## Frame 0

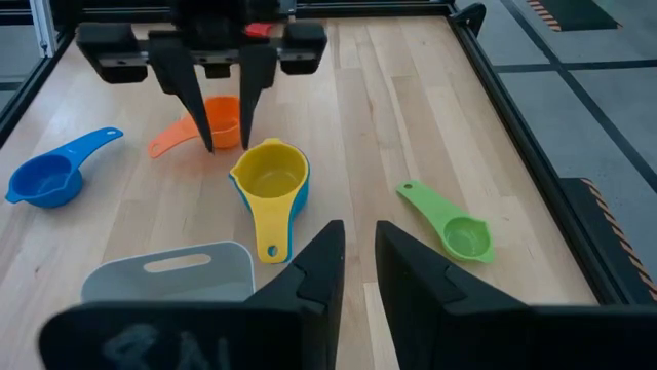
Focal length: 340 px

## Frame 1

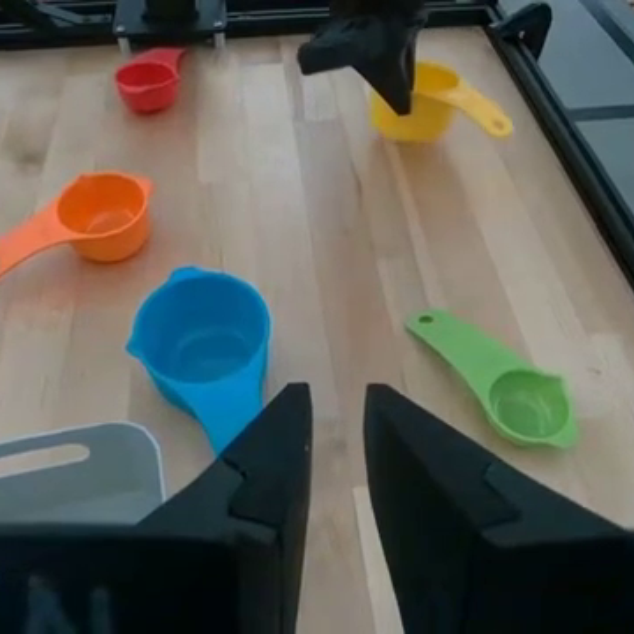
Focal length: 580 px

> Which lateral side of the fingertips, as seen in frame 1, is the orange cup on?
Left.
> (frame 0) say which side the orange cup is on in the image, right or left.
Left.
